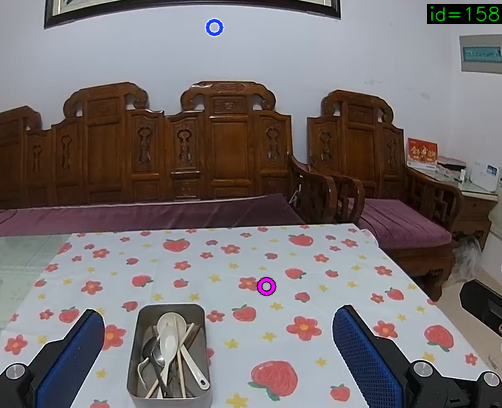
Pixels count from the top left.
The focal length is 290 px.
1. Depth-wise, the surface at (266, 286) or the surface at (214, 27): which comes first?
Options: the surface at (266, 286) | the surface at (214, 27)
the surface at (266, 286)
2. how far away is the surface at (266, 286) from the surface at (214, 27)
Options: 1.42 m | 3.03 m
1.42 m
